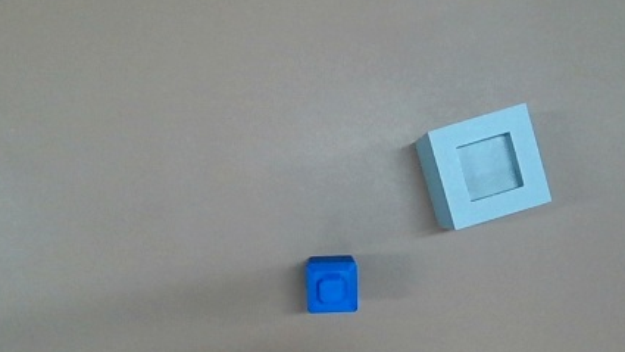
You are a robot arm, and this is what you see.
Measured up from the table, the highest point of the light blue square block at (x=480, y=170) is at 7.9 centimetres.
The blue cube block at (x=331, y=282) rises 7.5 centimetres from the table.
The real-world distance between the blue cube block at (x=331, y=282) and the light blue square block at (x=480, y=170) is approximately 16.6 centimetres.
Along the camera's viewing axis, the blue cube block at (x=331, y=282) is 50.6 centimetres out.
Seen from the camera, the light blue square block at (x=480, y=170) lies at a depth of 50.8 centimetres.
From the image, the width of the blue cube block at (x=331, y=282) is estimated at 4.5 centimetres.
